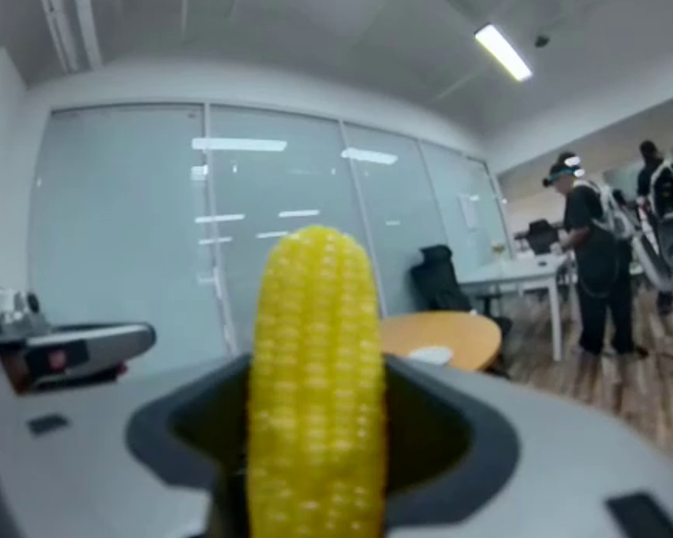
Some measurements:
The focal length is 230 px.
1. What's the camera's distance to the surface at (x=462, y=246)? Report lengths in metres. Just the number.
2.57
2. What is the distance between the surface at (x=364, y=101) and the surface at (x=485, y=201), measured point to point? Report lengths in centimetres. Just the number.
241
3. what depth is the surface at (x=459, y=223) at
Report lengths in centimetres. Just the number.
260
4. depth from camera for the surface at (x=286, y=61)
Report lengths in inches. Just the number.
63
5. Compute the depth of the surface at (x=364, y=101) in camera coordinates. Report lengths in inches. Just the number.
80
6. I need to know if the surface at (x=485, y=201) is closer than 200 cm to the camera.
Nope.
